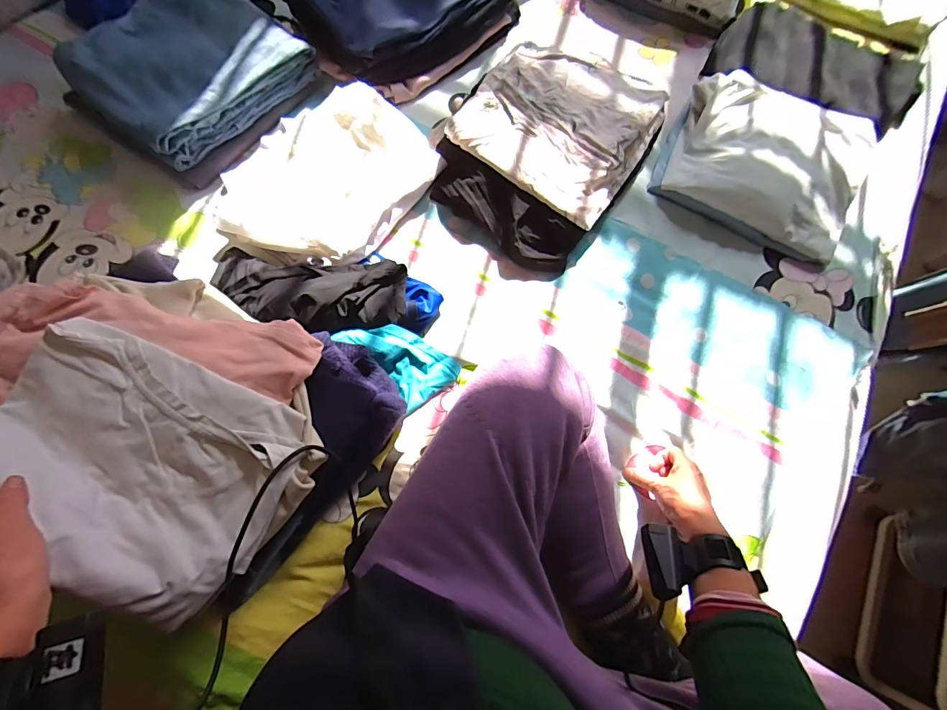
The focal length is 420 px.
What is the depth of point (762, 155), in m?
0.66
